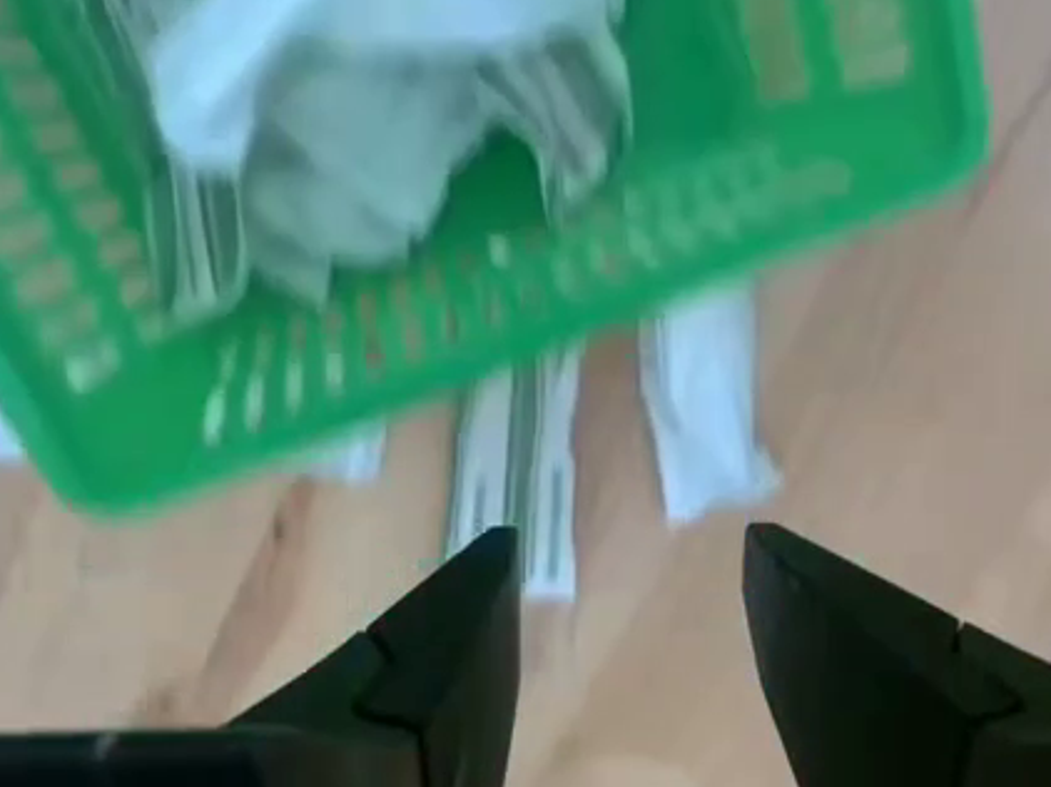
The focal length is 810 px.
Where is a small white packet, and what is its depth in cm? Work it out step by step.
Position in the image: (698, 339)
Edges: (649, 412), (753, 398)
Span in pixels = √((753 − 649)² + (412 − 398)²) = 105 px
Actual span ≈ 2.5 cm
Depth = focal length × actual span / span in pixels = 810 × 2.5 / 105 = 19.3 cm
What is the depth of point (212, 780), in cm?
3.5
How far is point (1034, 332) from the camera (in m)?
0.21
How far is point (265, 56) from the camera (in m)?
0.12
